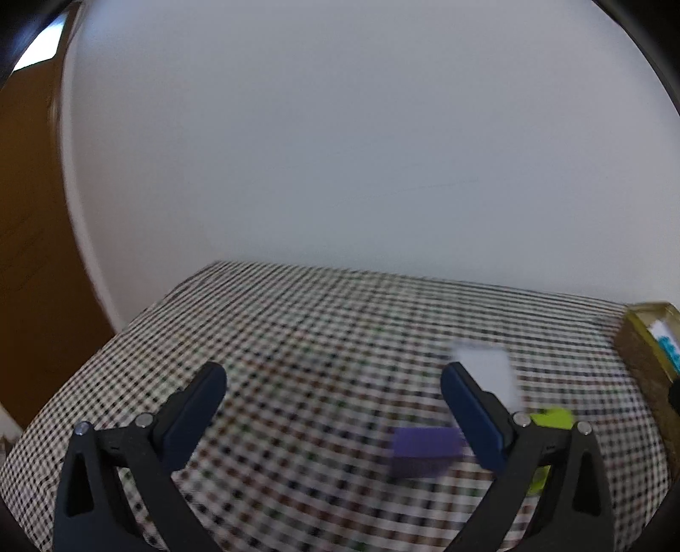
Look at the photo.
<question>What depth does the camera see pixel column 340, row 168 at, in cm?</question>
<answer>31.8</answer>
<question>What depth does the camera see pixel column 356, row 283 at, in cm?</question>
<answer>33.8</answer>
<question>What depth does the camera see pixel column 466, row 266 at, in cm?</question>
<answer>32.1</answer>
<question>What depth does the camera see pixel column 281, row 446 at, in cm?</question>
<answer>15.1</answer>
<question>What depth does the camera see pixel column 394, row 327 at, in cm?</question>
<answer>25.4</answer>
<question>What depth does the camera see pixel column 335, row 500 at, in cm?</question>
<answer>11.5</answer>
